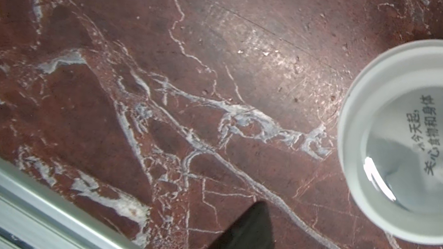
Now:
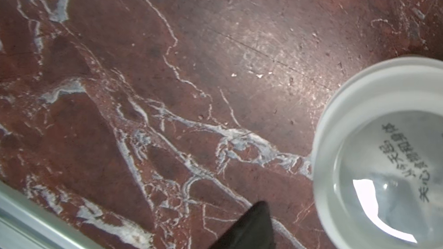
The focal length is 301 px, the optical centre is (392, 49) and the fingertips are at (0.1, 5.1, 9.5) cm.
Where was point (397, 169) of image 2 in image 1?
[409, 136]
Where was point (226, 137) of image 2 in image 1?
[229, 113]
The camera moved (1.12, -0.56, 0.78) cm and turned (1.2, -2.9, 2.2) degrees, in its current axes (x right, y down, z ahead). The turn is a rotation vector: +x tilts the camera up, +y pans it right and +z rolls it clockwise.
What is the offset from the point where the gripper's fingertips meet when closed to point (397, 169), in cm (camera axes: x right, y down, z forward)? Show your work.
Same point in image 1: (409, 136)
Lens distortion: small
Corrected for the turn = (409, 136) rotated by (-1.2, 2.9, -2.2) degrees = (428, 142)
Disparity in x = 428 - 397 = 31 px
Pixels from centre = 428 - 392 = 36 px
Depth = (focal length · move right - pixels from centre · move ahead) / disparity = (301 · 1.12 - 36 · 0.78) / 31 = (337.12 - 28.08) / 31 = 309.04 / 31 = 10.0 cm
Right of the camera ≈ 0.2 cm
Down from the camera ≈ 3.7 cm
Offset = (right, down, depth) - fingertips = (0.2, 3.7, 10.0) - (0.1, 5.1, 9.5) = (0.1, -1.4, 0.5) cm
Between the fingers? maybe
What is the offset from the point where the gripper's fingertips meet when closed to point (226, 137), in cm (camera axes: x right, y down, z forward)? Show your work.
Same point in image 1: (229, 113)
Lens distortion: small
Corrected for the turn = (229, 113) rotated by (-1.2, 2.9, -2.2) degrees = (250, 124)
Disparity in x = 250 - 226 = 24 px
Pixels from centre = 250 - 392 = -142 px
Depth = (focal length · move right - pixels from centre · move ahead) / disparity = (301 · 1.12 - (-142) · 0.78) / 24 = (337.12 - (-110.76)) / 24 = 447.88 / 24 = 18.7 cm
Right of the camera ≈ -10.3 cm
Down from the camera ≈ 5.1 cm
Offset = (right, down, depth) - fingertips = (-10.3, 5.1, 18.7) - (0.1, 5.1, 9.5) = (-10.4, 0.0, 9.2) cm
Between the fingers? no
